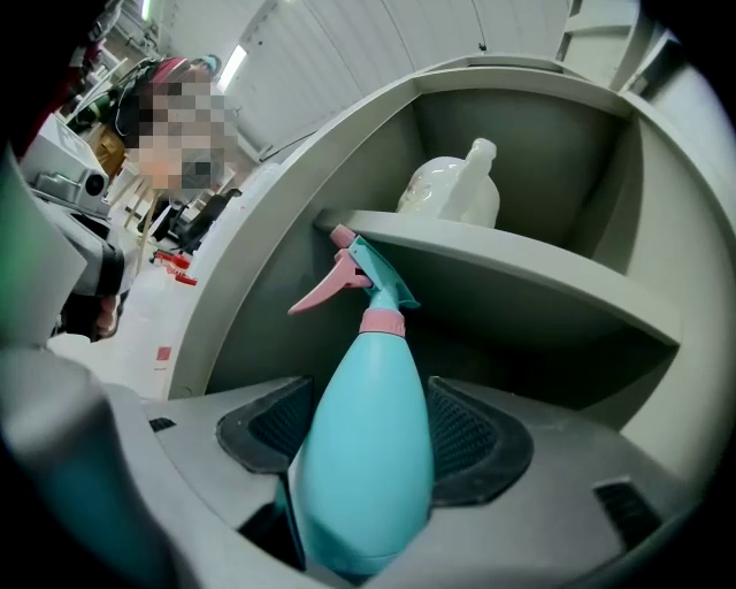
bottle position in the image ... column 372, row 391
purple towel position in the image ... not in this picture
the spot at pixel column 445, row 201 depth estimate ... 11 cm
